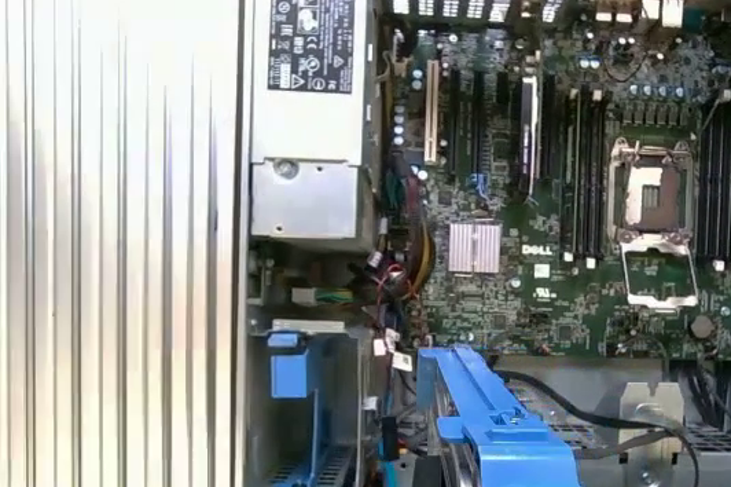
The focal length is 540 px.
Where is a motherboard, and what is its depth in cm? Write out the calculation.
Location: (577, 154)
Endpoints: (567, 353), (573, 25)
Size in the image = √((573 - 567)² + (353 - 25)²) = 328 px
Actual size ≈ 28.8 cm
Distance = focal length · actual size / size in the image = 540 · 28.8 / 328 = 47.4 cm
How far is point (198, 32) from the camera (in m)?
0.480
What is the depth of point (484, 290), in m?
0.474
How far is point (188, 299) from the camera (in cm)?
48.7
